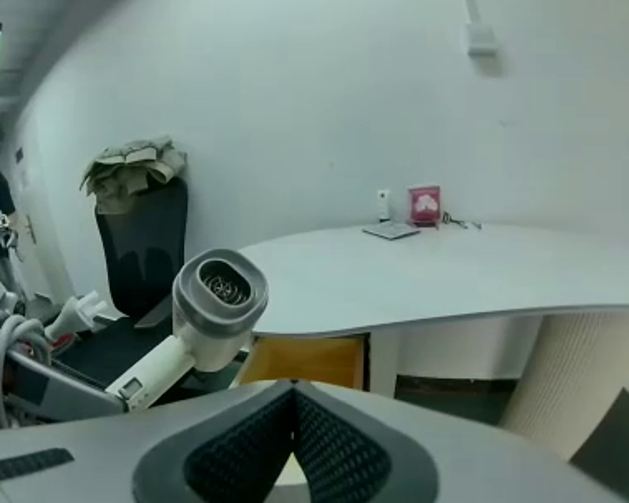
**please estimate depth for the round grey nozzle at x=219, y=291
Give it in inches.**
6.6

**2.1 inches — is point x=322, y=473 closer than that to the camera? (yes/no)**
No.

**Looking at this photo, is point x=204, y=354 or point x=236, y=462 farther from where the picture was taken?**
point x=204, y=354

**For this image, determine the depth of point x=453, y=377. Give it in inches.**
36.3

